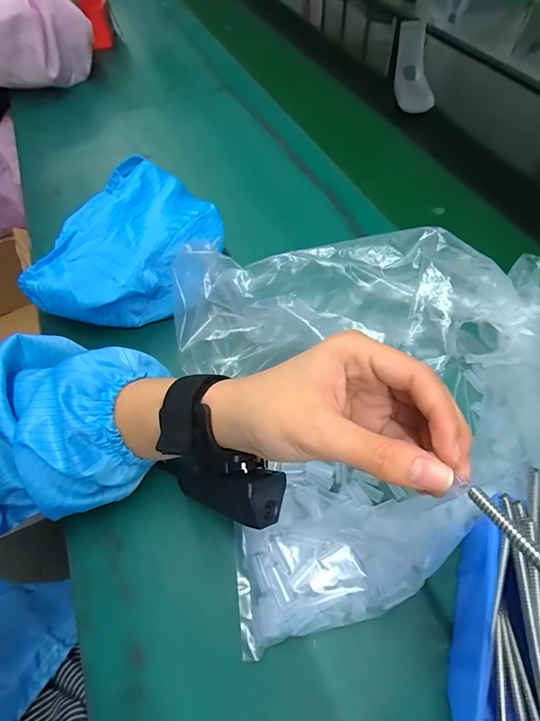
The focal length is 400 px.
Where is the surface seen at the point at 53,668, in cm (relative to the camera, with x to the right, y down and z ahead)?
(-18.9, 26.8, 36.0)

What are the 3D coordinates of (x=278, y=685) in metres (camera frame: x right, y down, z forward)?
(0.005, 0.187, 0.237)

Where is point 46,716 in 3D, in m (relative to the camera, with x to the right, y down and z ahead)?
(-0.185, 0.295, 0.343)

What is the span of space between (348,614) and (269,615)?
0.047 m

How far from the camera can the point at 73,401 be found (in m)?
0.245

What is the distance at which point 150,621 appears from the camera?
0.261m

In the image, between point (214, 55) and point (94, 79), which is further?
point (94, 79)

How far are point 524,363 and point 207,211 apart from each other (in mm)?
311

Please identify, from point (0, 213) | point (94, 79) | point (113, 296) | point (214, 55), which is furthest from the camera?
point (0, 213)

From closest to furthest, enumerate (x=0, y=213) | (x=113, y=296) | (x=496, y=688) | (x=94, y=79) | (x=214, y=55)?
(x=496, y=688)
(x=113, y=296)
(x=214, y=55)
(x=94, y=79)
(x=0, y=213)

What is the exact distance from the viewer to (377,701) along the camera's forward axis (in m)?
0.233

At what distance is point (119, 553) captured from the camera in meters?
0.281

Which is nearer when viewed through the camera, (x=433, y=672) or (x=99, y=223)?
(x=433, y=672)

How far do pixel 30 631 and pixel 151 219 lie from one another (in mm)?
397

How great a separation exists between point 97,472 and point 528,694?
273 mm

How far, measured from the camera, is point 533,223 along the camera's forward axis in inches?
39.87

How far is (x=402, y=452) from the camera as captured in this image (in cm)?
17.1

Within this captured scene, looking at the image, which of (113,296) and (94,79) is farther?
(94,79)

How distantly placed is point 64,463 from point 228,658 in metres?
0.150

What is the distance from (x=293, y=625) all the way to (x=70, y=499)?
0.514ft

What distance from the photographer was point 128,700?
23.9 cm

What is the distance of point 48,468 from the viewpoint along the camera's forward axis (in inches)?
9.71

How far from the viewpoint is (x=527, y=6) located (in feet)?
5.323
